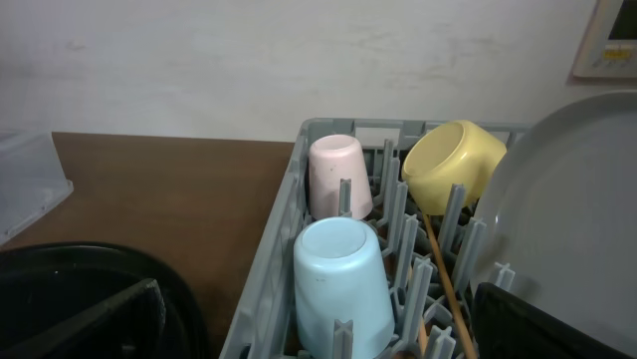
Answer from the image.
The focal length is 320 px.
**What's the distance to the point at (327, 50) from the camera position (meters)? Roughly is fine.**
Close to 0.55 m.

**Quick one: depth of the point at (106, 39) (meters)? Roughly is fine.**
The point at (106, 39) sits about 0.58 m away.

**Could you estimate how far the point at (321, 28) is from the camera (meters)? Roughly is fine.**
0.53 m or so.

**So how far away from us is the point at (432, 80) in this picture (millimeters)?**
553 mm or so.

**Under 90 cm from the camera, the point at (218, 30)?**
Yep.

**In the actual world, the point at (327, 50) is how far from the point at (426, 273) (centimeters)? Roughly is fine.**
About 43 cm.

